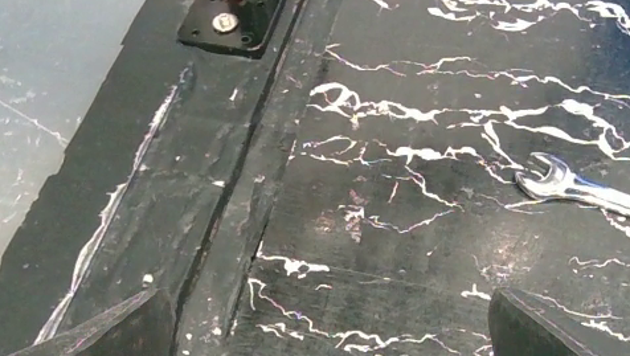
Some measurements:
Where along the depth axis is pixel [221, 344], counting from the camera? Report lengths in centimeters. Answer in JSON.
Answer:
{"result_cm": 32.7}
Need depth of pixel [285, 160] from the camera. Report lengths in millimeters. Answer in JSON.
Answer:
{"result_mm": 390}
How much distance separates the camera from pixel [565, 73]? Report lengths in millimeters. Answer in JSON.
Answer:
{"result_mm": 411}
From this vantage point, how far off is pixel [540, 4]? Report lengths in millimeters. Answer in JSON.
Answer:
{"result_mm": 453}
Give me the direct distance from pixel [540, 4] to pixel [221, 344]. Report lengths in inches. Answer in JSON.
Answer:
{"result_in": 13.8}
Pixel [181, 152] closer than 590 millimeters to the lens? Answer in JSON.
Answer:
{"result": true}
